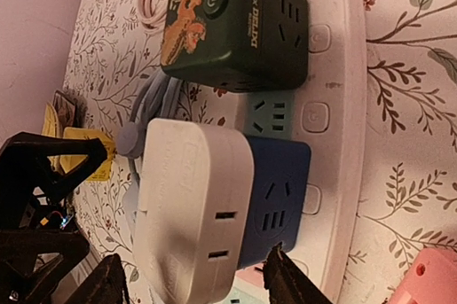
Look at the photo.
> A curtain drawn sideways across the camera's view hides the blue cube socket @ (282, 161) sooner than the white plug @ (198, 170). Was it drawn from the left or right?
right
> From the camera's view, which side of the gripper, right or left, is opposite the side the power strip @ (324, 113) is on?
left
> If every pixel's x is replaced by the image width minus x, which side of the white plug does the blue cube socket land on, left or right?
left
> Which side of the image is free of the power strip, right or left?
left
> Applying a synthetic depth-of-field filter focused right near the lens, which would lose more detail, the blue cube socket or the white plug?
the blue cube socket
